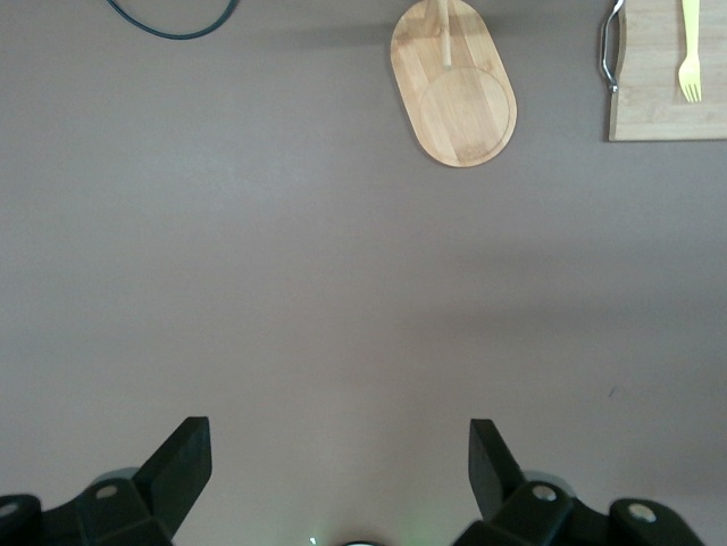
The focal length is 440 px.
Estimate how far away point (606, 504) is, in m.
0.68
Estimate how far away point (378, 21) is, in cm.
57.4
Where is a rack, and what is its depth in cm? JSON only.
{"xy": [460, 108], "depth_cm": 58.1}
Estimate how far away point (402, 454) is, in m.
0.68
